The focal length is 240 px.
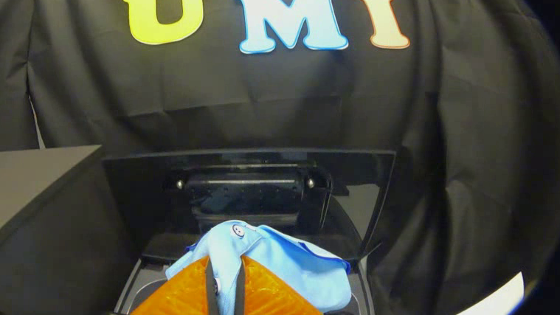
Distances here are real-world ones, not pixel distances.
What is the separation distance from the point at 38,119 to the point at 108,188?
86.8 cm

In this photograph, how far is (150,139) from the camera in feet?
2.606

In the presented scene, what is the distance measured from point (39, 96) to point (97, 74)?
0.317 meters

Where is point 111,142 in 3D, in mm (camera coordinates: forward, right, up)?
(774, -647, 71)

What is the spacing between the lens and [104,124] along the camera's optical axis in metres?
0.740

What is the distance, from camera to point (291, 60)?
72.7 centimetres

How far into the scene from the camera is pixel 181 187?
0.267 metres

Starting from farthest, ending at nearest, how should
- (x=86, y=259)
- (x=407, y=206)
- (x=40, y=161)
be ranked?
(x=407, y=206), (x=40, y=161), (x=86, y=259)

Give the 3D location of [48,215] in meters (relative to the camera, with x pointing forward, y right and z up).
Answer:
(0.168, -0.253, -0.077)

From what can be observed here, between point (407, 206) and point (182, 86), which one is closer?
point (182, 86)

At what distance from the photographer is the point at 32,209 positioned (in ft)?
0.477

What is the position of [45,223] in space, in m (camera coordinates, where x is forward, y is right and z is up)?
(0.160, -0.252, -0.086)

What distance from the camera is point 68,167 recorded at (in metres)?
0.226

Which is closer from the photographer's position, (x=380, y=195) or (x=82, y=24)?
(x=380, y=195)

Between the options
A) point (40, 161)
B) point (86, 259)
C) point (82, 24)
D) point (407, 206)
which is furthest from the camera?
point (407, 206)

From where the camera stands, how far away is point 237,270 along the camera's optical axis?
0.369 ft

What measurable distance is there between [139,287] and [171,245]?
0.108 m

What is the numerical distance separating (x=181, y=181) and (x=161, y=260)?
184mm

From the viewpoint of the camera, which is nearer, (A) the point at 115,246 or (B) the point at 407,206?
(A) the point at 115,246

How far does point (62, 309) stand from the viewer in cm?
13.5

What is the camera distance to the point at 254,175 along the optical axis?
261 millimetres

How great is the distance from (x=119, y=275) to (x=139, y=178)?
7.62 inches

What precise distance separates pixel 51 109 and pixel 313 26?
1.076 metres
